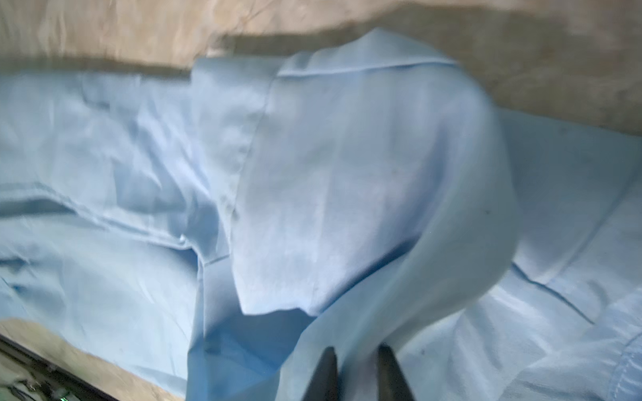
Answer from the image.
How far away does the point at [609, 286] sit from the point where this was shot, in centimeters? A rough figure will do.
Close to 9 cm.
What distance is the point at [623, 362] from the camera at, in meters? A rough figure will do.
Around 0.10 m.
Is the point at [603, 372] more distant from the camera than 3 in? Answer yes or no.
Yes.
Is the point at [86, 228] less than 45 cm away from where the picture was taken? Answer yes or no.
Yes.
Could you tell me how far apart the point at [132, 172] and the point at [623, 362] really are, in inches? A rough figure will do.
approx 11 in
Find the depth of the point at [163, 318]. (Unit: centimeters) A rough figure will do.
Estimated at 24 cm.
